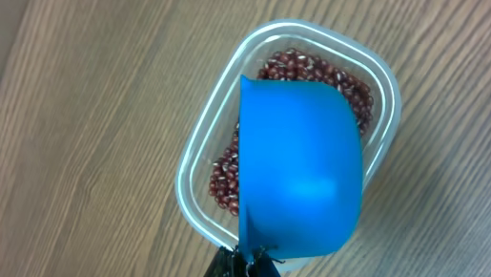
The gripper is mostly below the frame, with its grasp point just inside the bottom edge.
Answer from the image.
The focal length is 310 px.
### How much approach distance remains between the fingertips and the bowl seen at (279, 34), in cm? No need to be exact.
Looks like 15 cm.

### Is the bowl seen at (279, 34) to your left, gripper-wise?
No

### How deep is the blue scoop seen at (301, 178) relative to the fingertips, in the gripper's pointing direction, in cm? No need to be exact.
About 2 cm, forward only.

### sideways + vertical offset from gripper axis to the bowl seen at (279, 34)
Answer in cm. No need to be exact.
The sideways and vertical offset from the gripper's axis to the bowl seen at (279, 34) is 2 cm right and 6 cm up.

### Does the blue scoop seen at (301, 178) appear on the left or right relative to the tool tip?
Right, I think.

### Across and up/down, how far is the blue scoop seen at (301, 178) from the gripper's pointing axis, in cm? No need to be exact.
It's 2 cm right and 2 cm up in the gripper's frame.

